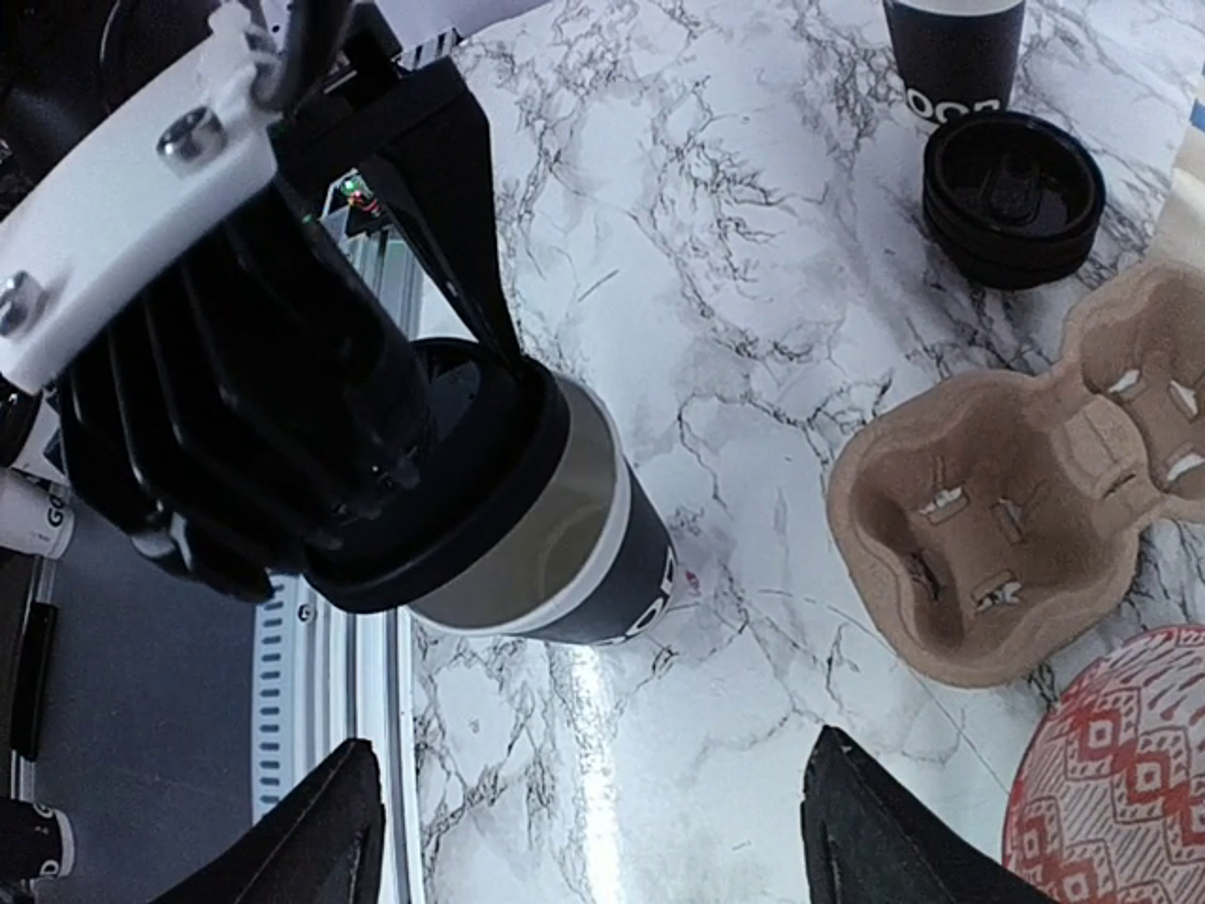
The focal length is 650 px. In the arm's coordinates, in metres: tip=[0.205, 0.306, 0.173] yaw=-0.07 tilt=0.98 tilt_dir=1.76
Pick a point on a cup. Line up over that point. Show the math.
Cup: pixel (629, 567)
Going straight down, the gripper lands at: (742, 760)
Error right in the picture ≈ -0.022 m
Error up in the picture ≈ 0.065 m
Picture right, in the arm's axes = (cos(yaw), sin(yaw)) = (cos(-0.07), sin(-0.07)) = (0.998, -0.070)
Picture up, in the arm's axes = (-sin(yaw), cos(yaw)) = (0.070, 0.998)
Move = error right × picture right + error up × picture up = -0.022 × (0.998, -0.070) + 0.065 × (0.070, 0.998) = (-0.017, 0.066) m
Goal = tip + move = (0.205, 0.306) + (-0.017, 0.066) = (0.188, 0.372) m
Length of the move = √((-0.017)² + 0.066²) = 0.068 m
Lined up to begin with (within 0.02 m)? 0.068 ≥ 0.02, so no
